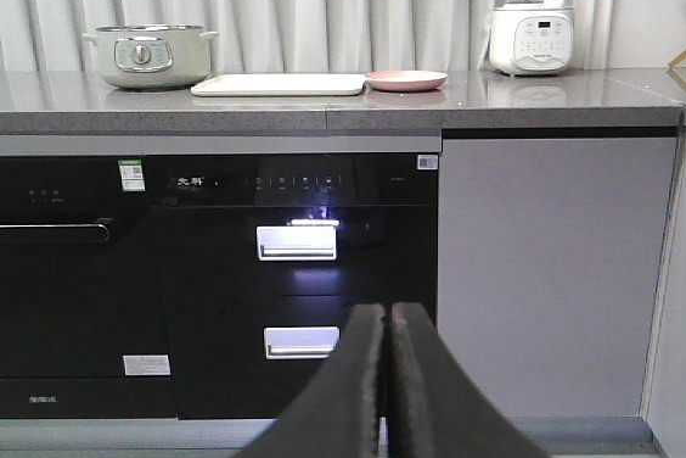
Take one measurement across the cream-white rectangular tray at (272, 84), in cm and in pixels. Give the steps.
Real span ≈ 38.2 cm
Edge pixels: (196, 84), (363, 84)
Span in the image = 363 − 196 = 167 px
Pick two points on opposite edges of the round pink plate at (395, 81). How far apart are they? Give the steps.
Real span ≈ 17.7 cm
Edge pixels: (366, 81), (444, 81)
Span in the image = 444 − 366 = 78 px
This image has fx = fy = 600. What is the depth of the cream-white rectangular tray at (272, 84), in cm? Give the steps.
Distance = focal length × real span ÷ span in the image = 600 × 38.2 ÷ 167 = 137.2 cm
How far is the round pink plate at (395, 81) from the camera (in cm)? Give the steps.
Distance = focal length × real span ÷ span in the image = 600 × 17.7 ÷ 78 = 136.2 cm
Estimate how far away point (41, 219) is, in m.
1.24
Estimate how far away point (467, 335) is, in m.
1.33
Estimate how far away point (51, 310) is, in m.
1.30
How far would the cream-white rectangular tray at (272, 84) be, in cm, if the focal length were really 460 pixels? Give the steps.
Distance = focal length × real span ÷ span in the image = 460 × 38.2 ÷ 167 = 105.2 cm
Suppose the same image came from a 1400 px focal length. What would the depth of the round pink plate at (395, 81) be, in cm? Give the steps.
Distance = focal length × real span ÷ span in the image = 1400 × 17.7 ÷ 78 = 317.7 cm
